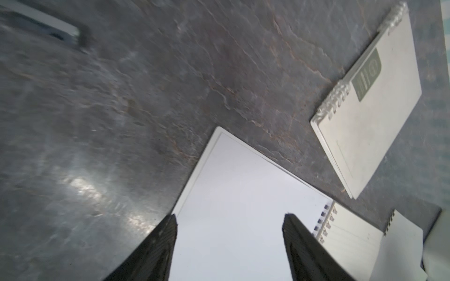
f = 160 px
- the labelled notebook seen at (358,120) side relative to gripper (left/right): Right.
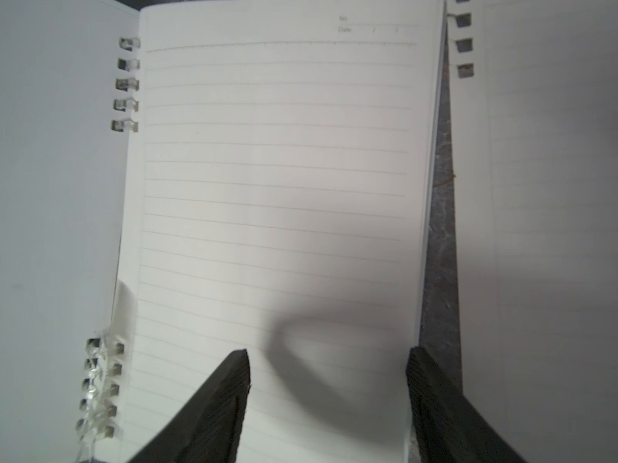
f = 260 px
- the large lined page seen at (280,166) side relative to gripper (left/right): Left.
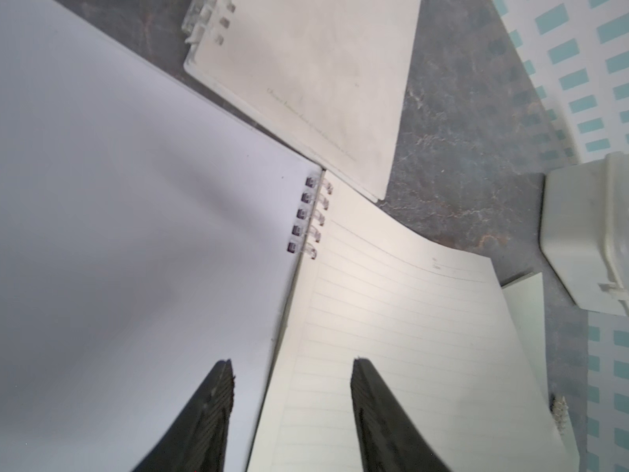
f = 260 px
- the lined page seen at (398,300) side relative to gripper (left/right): Right.
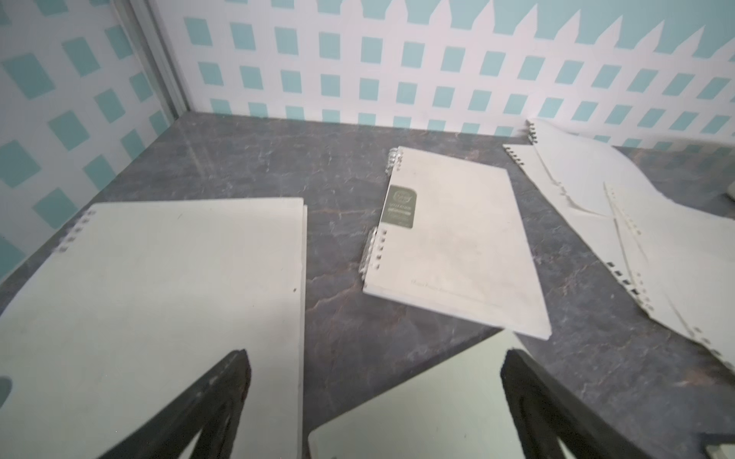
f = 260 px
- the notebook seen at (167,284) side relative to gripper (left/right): Left.
